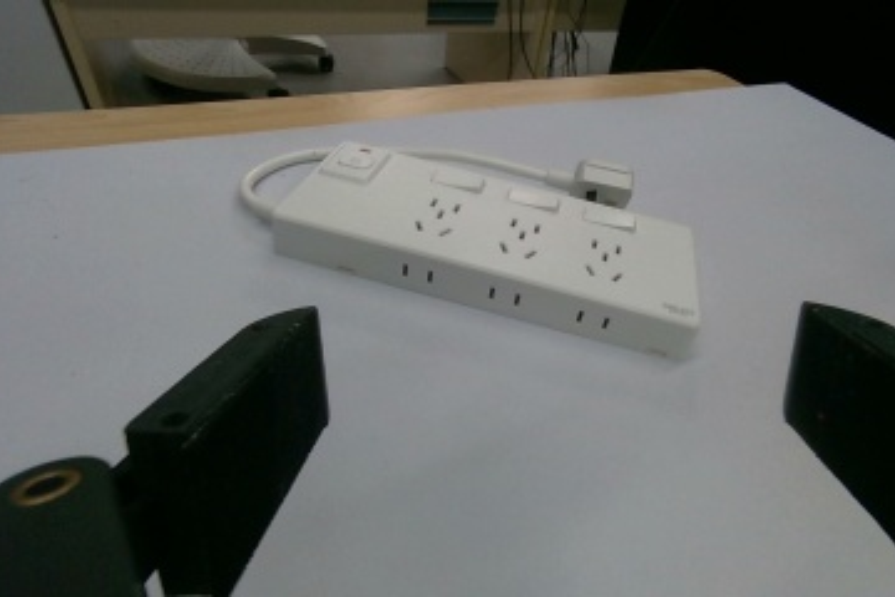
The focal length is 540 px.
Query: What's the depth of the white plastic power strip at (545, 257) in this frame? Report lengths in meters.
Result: The white plastic power strip at (545, 257) sits 0.269 meters from the camera.
